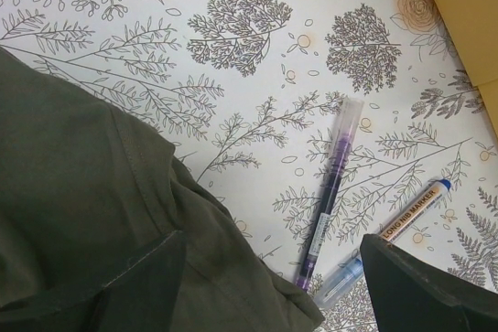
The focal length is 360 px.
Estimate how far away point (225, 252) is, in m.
0.205
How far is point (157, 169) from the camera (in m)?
0.186
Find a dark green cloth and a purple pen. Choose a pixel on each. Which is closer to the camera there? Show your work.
Dark green cloth: at (88, 185), depth ≈ 19.1 cm
Purple pen: at (351, 112), depth ≈ 25.0 cm
Comparison: 19.1 < 25.0
Answer: dark green cloth
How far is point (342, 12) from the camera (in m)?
0.254
